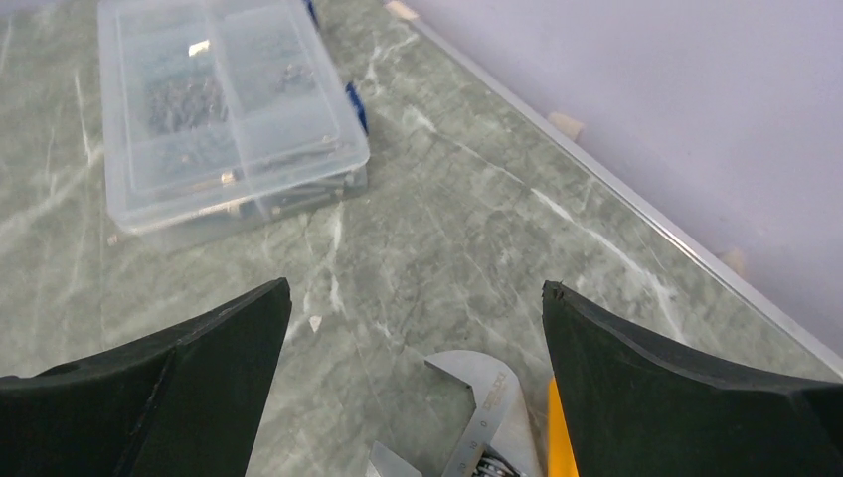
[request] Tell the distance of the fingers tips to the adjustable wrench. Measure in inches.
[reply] 3.6
